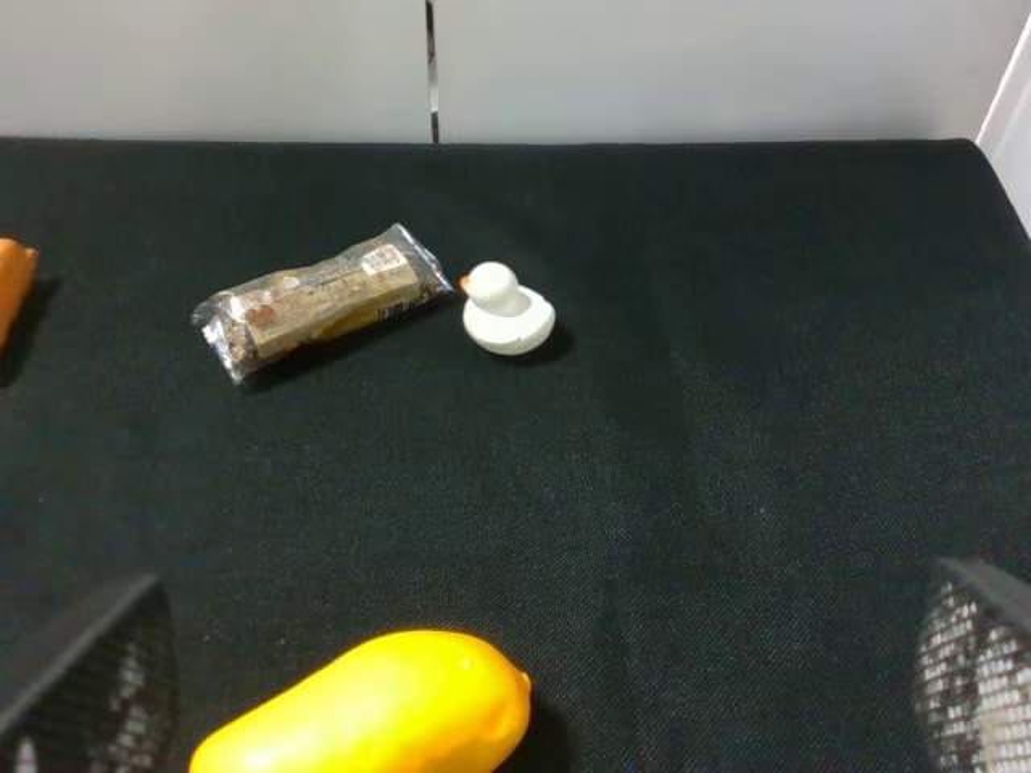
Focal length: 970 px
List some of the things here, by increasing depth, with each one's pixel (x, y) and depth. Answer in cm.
yellow plastic mango: [408, 701]; 34.5 cm
wrapped snack bar: [250, 326]; 50.0 cm
white rubber duck: [501, 316]; 51.8 cm

